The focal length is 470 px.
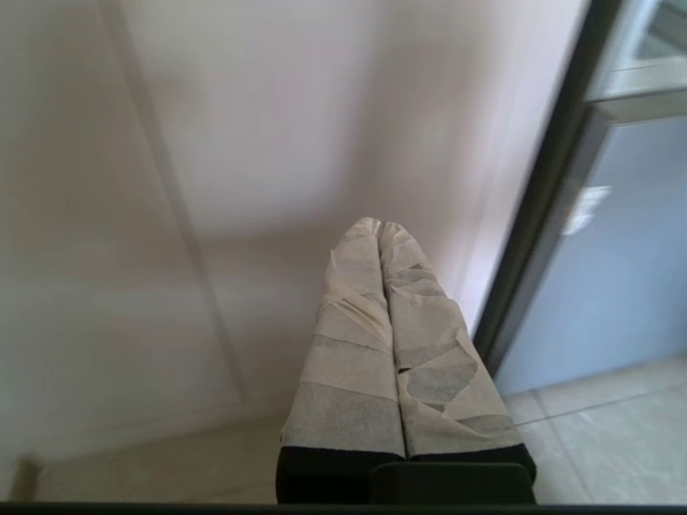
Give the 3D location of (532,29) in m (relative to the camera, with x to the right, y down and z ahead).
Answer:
(0.225, -0.273, 0.567)

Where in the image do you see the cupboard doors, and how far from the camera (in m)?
(92,214), 0.601 m

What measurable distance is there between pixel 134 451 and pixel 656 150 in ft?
3.724

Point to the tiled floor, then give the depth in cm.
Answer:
(665, 430), 111.2 cm

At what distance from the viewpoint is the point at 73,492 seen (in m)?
0.968

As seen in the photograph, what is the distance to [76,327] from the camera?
738mm

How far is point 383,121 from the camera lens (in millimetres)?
609

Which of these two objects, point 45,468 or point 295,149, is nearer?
point 295,149

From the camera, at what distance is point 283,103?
1.831 feet

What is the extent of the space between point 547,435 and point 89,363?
3.252 feet

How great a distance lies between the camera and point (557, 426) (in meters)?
1.112

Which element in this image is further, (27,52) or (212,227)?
(212,227)

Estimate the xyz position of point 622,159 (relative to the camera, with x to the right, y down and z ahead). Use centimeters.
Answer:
(37.9, -13.4, 64.5)

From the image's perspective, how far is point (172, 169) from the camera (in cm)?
58.3

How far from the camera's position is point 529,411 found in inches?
44.69

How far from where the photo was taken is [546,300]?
0.856m

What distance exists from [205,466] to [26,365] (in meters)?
0.439

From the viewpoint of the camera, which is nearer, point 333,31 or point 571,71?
point 333,31

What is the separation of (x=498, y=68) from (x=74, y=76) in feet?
1.596
